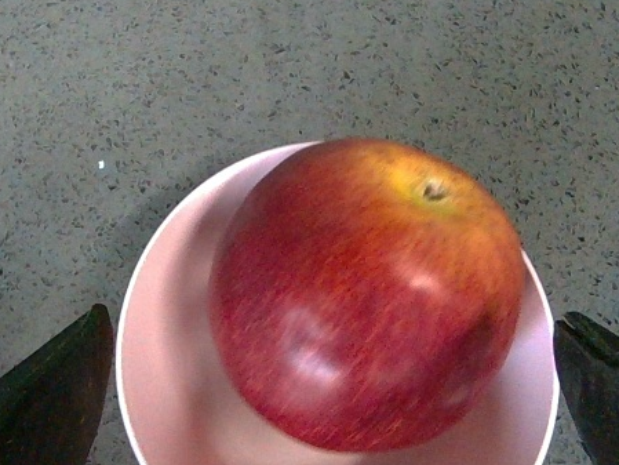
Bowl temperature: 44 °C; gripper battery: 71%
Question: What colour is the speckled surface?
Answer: Grey with dark specks

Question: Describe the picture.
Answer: A round fruit sits in a pale pink dish on a speckled grey surface, with dark gripper fingers at the left and right edges.

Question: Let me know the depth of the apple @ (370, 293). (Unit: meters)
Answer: approximately 0.113 meters

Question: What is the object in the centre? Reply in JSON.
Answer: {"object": "apple"}

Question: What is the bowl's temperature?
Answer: The bowl's temperature is 44 °C.

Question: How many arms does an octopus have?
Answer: An octopus has eight arms.

